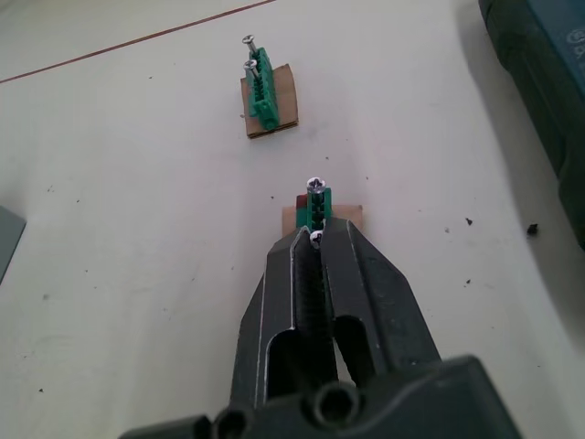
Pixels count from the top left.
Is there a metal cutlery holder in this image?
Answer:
no
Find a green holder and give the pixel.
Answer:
[317, 203]
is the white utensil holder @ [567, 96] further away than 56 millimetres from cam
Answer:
I can't tell, because I don't see any white utensil holder.
